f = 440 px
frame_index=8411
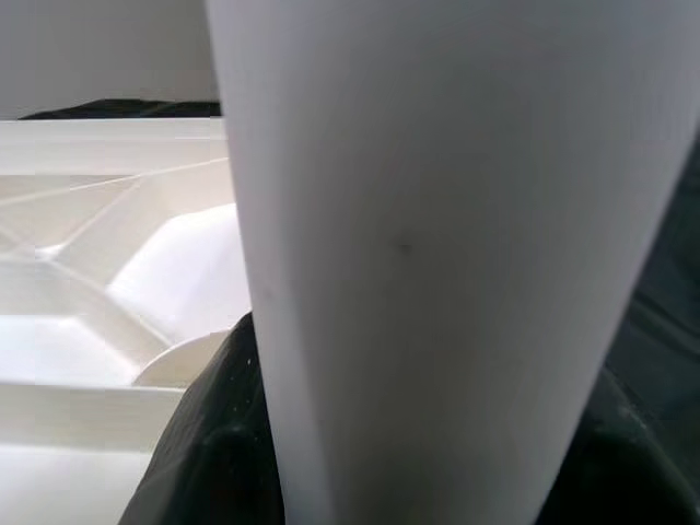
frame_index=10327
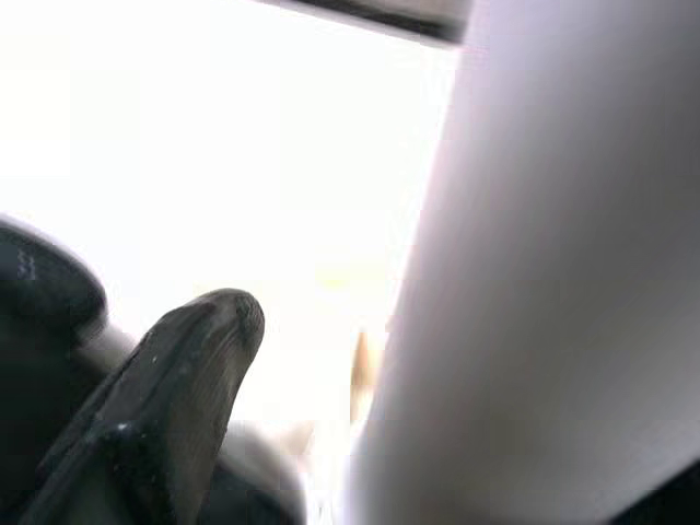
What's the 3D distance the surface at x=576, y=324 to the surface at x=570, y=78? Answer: 3 cm
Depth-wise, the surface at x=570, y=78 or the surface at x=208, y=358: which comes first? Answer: the surface at x=570, y=78
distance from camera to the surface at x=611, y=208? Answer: 5 cm
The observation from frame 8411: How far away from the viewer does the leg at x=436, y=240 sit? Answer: 5 cm
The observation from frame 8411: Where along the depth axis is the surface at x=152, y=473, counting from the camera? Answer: 6 cm
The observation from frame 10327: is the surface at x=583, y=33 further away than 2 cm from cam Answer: yes
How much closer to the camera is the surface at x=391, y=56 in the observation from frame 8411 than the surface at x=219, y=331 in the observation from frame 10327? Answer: 3 cm
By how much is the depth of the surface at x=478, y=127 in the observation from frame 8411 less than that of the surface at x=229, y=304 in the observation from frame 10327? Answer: 4 cm
